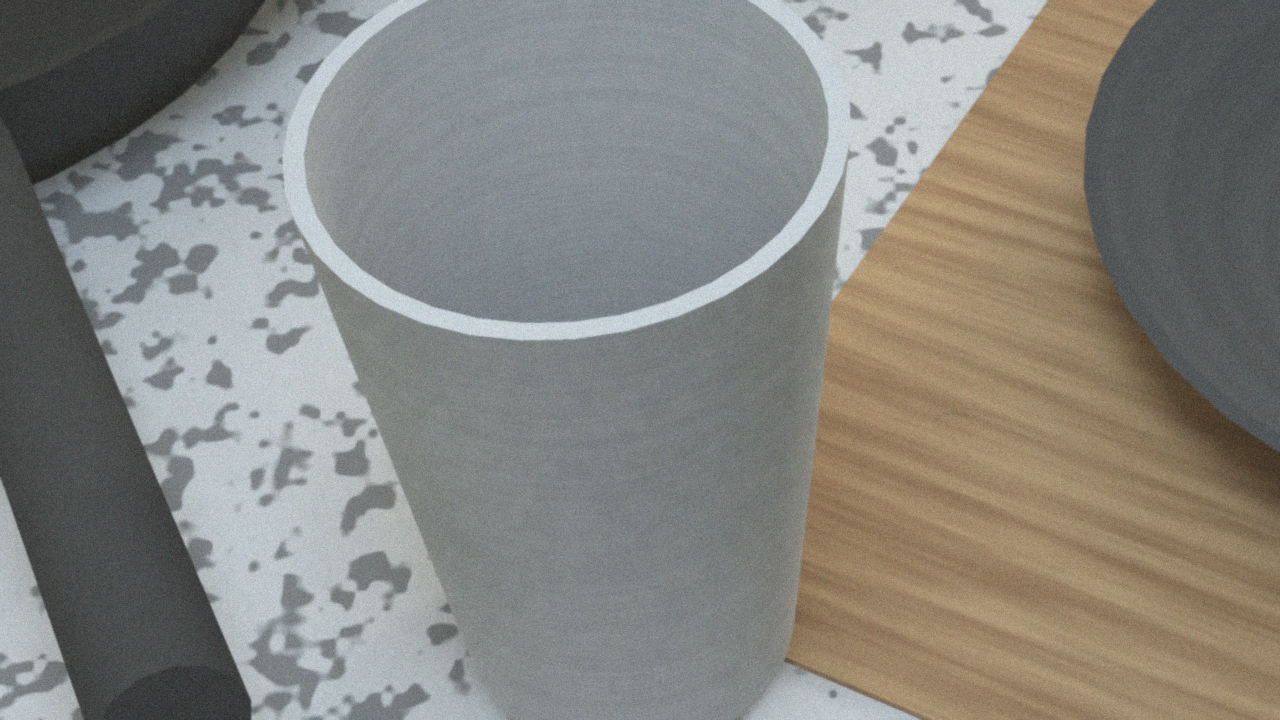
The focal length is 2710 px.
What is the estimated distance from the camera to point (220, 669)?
1.206ft

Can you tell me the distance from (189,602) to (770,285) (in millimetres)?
94

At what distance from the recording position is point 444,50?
40.1 centimetres

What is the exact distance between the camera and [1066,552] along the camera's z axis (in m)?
0.458

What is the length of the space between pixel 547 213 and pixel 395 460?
5.2 cm

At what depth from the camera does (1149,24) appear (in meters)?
0.510

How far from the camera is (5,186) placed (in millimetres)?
471

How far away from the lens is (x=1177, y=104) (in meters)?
0.505

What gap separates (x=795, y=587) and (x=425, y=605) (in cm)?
6.8

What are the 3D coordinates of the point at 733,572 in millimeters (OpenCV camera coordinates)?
(14, 32, 405)

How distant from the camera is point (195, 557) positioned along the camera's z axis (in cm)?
47.4

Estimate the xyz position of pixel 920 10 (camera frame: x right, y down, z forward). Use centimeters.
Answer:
(5.8, -7.2, 55.7)

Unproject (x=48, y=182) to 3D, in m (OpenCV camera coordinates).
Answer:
(-0.119, -0.036, 0.542)

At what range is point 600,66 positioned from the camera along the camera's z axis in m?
0.410

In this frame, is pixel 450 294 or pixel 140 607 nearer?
pixel 140 607

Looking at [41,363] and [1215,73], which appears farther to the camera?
[1215,73]

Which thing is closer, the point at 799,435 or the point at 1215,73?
the point at 799,435

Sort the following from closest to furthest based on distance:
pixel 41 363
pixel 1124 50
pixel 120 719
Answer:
pixel 120 719
pixel 41 363
pixel 1124 50

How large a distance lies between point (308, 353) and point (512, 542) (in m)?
0.126

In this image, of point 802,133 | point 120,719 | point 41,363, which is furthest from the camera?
point 41,363

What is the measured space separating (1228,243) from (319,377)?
168 mm

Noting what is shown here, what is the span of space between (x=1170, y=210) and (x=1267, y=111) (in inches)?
1.55

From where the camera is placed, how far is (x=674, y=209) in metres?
0.425
